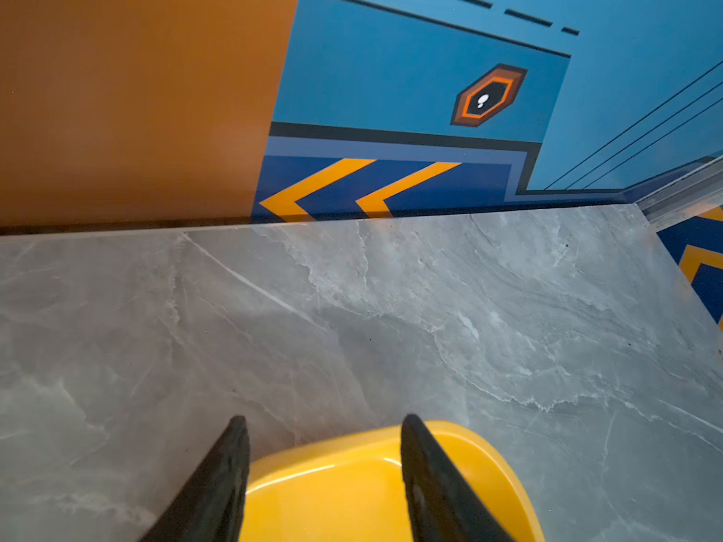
* **the yellow tub seen at (473, 436) left/right of gripper:** right
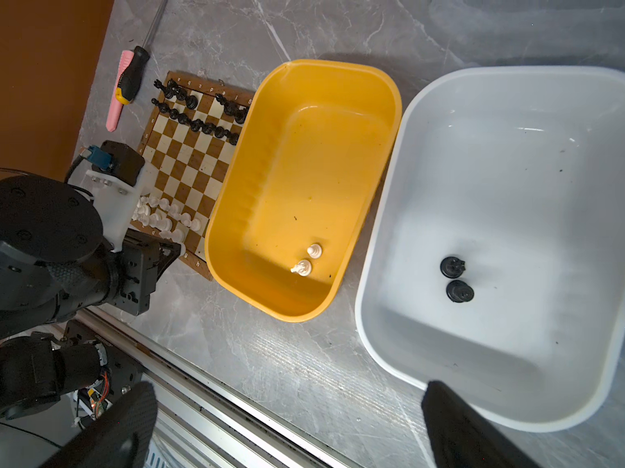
* **the white tub seen at (542, 76) left/right of gripper:** right
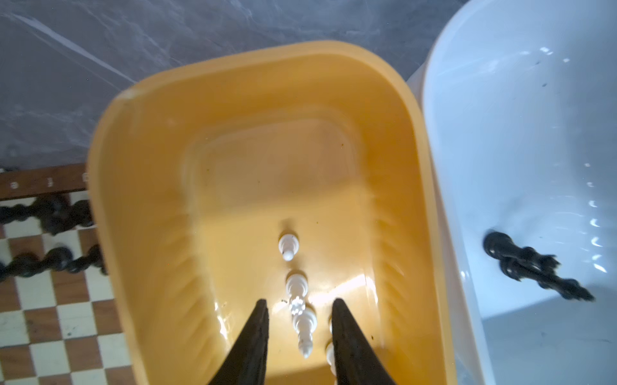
* **the yellow tub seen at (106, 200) left/right of gripper:** left
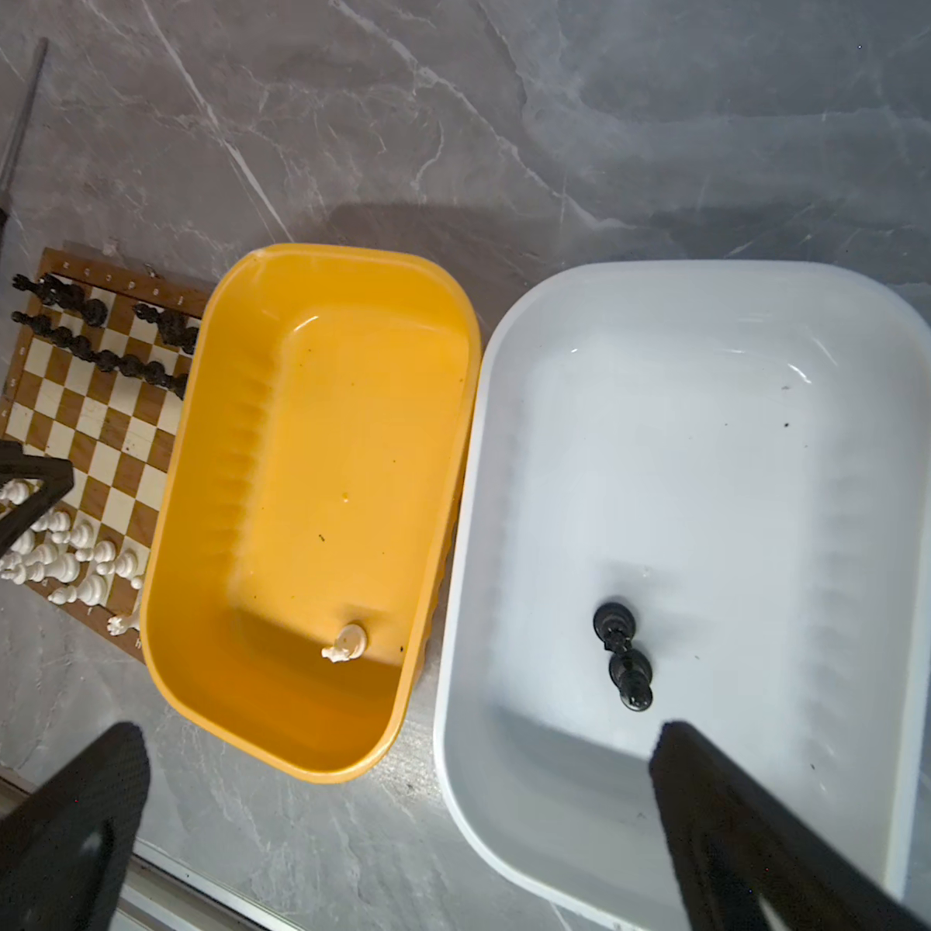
* **the white tub seen at (718, 363) left/right of gripper:** right
